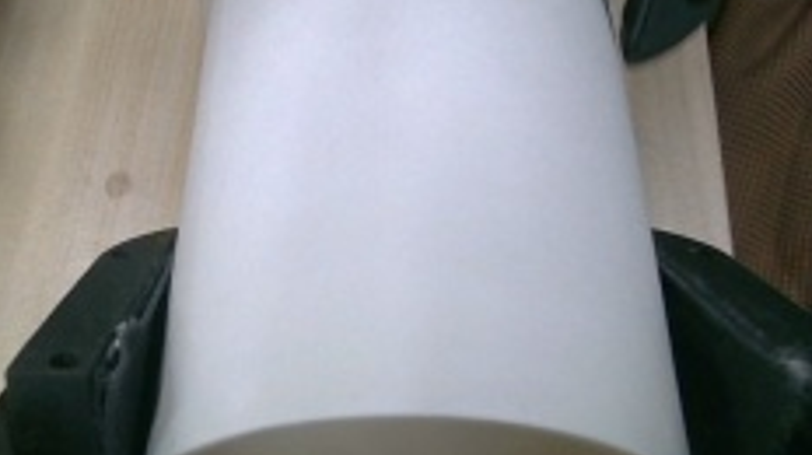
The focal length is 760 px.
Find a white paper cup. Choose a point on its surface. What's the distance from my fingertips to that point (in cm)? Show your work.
Where the fingertips would meet: pixel (398, 285), depth ≈ 11.4 cm
White paper cup: pixel (418, 453), depth ≈ 6.2 cm
Forward = object depth − fingertip depth = 6.2 − 11.4 = -5.2 cm
Right of the fingertips ≈ -0.3 cm
Down from the fingertips ≈ 1.0 cm
Straight-line distance = √(forward² + right² + down²) = √((-5.2)² + (-0.3)² + 1.0²) = 5.3 cm
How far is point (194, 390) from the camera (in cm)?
6.7
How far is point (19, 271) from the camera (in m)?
0.173
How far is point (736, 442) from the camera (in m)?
0.072
